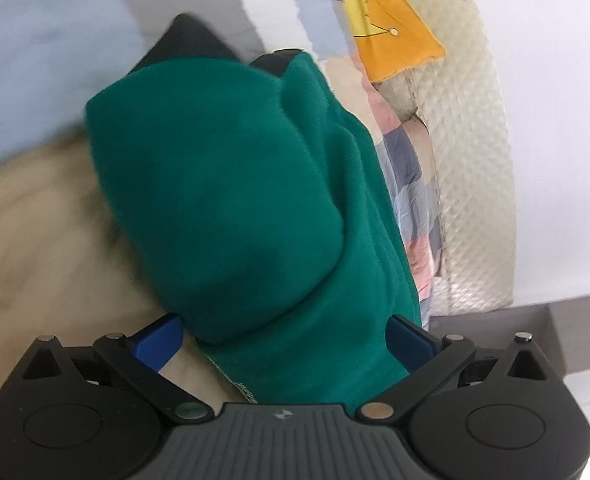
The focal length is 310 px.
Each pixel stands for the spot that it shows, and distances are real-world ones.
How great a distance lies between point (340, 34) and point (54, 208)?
73.1cm

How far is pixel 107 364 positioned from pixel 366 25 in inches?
39.68

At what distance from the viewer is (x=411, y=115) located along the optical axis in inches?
41.77

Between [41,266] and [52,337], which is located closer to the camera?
[52,337]

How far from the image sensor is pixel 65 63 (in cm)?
11.4

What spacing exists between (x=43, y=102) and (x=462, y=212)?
137.6 cm

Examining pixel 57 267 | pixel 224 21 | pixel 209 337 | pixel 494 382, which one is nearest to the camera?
pixel 494 382

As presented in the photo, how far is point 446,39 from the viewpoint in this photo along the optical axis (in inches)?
35.00

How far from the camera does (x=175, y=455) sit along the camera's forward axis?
0.045 metres

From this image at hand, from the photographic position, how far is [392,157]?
0.841 metres

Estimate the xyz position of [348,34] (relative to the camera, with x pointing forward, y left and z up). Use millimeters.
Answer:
(696, -143, 538)

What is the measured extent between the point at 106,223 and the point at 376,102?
2.635 feet

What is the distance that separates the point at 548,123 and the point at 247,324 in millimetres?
1454

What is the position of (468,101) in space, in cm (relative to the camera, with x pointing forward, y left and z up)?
(98.4, -65.7, 52.2)

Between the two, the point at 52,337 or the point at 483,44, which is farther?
the point at 483,44

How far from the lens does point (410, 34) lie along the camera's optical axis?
831 mm

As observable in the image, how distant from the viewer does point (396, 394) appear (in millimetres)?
66

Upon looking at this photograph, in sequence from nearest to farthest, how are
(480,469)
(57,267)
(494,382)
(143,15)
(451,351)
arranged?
(480,469) < (494,382) < (451,351) < (57,267) < (143,15)

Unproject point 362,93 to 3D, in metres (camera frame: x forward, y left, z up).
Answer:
(0.704, -0.166, 0.356)

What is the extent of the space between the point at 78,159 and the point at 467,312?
1712mm

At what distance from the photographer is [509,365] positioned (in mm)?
71

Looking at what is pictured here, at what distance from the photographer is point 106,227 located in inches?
5.41

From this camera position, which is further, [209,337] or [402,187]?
[402,187]
